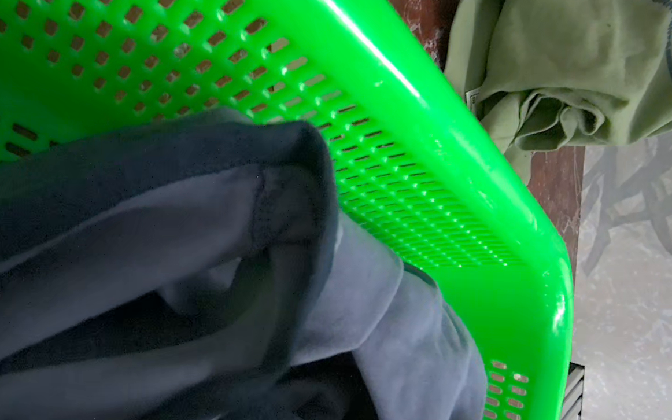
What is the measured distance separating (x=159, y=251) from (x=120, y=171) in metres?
0.019

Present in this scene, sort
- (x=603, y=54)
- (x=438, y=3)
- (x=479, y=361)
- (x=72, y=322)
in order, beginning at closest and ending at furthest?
1. (x=72, y=322)
2. (x=479, y=361)
3. (x=603, y=54)
4. (x=438, y=3)

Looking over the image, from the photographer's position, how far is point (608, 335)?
0.683 m

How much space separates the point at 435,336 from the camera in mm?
164

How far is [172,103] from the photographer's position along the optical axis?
0.125 m

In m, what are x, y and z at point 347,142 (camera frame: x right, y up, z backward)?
(0.002, 0.021, -0.137)

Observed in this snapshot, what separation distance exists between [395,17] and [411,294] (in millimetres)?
91

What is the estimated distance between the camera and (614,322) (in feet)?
2.222

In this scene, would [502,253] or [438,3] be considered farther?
[438,3]

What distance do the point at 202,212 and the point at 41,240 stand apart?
3.5 centimetres

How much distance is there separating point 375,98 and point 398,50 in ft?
0.043

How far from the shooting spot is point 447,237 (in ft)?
0.676

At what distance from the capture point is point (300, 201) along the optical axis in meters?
0.102

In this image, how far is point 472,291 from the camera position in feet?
0.848

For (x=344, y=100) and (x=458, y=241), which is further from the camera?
(x=458, y=241)

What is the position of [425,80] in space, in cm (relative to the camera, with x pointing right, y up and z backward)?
(2.3, 3.4, -11.9)

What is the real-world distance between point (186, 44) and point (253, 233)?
0.051 m

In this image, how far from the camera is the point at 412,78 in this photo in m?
0.116

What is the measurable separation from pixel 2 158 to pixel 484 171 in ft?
0.544

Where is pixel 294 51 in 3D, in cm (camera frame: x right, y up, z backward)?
(-1.2, 3.7, -10.2)

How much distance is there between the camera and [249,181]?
0.097 meters

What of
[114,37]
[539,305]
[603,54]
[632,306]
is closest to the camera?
[114,37]

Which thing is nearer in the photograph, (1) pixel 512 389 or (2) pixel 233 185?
(2) pixel 233 185
